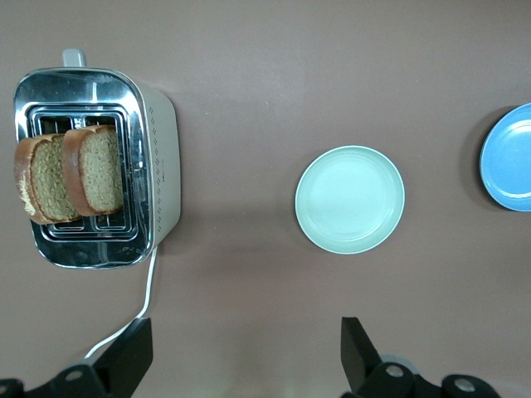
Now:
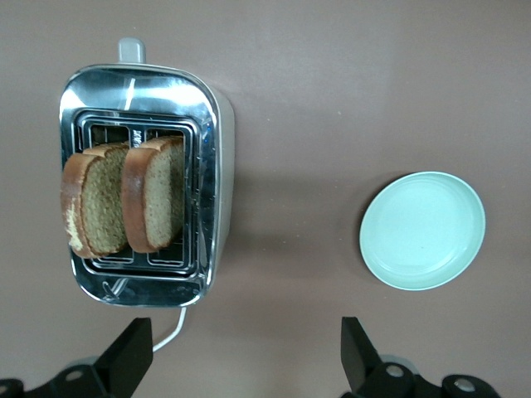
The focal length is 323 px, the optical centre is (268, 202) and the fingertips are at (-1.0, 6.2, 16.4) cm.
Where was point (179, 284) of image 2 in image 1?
[124, 245]
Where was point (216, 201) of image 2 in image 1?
[148, 171]
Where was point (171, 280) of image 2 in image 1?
[116, 242]
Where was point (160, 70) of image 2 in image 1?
[91, 70]
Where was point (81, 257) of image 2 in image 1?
[38, 223]
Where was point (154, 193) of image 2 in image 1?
[92, 165]
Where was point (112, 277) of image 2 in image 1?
[67, 243]
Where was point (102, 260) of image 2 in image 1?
[58, 229]
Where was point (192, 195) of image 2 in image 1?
[128, 169]
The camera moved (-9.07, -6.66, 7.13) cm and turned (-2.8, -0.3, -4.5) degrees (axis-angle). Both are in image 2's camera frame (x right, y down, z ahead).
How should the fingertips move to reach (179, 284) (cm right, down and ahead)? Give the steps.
Match in image 1: (124, 245)
Lens distortion: small
Without the rotation = (124, 245) rotated by (2.8, 0.3, 4.5) degrees = (124, 218)
Parallax in y = 218 - 284 = -66 px
Pixels from centre = 218 - 202 = 16 px
Depth = (focal length · move down - pixels from centre · move ahead) / parallax = (323 · (-6.66) - 16 · 7.13) / (-66) = (-2151.18 - 114.08) / (-66) = -2265.26 / (-66) = 34.3 cm
Right of the camera = (x - centre x) · depth / focal length = (179 - 268) · 34.3 / 323 = -9.5 cm
Down from the camera = (y - centre y) · depth / focal length = (284 - 202) · 34.3 / 323 = 8.7 cm
From the fingertips = (right, down, depth) - fingertips = (-9.5, 8.7, 34.3) - (-1.0, 6.2, 16.4) = (-8.5, 2.5, 17.9) cm
Between the fingers? no
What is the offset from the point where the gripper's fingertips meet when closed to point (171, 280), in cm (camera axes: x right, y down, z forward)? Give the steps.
Match in image 1: (116, 242)
Lens distortion: small
Without the rotation = (116, 242) rotated by (2.8, 0.3, 4.5) degrees = (117, 214)
Parallax in y = 214 - 280 = -66 px
Pixels from centre = 214 - 202 = 12 px
Depth = (focal length · move down - pixels from centre · move ahead) / parallax = (323 · (-6.66) - 12 · 7.13) / (-66) = (-2151.18 - 85.56) / (-66) = -2236.74 / (-66) = 33.9 cm
Right of the camera = (x - centre x) · depth / focal length = (171 - 268) · 33.9 / 323 = -10.2 cm
Down from the camera = (y - centre y) · depth / focal length = (280 - 202) · 33.9 / 323 = 8.2 cm
From the fingertips = (right, down, depth) - fingertips = (-10.2, 8.2, 33.9) - (-1.0, 6.2, 16.4) = (-9.2, 2.0, 17.5) cm
Between the fingers? no
